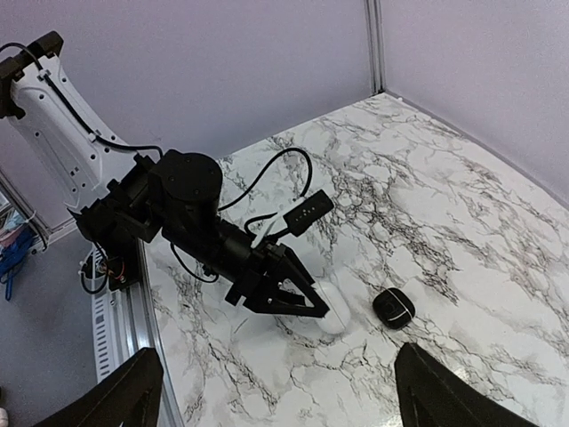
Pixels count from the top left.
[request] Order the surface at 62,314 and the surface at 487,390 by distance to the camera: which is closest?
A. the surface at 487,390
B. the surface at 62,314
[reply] A
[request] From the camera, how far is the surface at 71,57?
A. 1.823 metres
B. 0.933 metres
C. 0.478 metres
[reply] C
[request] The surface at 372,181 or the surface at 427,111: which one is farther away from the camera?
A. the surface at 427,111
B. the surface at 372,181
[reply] A
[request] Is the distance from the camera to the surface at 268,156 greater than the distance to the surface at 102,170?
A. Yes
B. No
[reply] A
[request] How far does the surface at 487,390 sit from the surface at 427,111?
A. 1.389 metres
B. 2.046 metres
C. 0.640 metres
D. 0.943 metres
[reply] C
